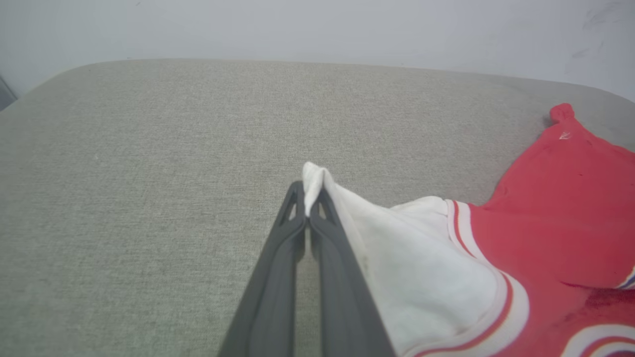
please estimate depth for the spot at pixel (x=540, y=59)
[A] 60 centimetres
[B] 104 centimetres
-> A
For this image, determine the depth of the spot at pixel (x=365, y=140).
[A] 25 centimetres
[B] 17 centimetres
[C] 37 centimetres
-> A
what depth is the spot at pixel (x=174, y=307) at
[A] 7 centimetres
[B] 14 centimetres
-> B
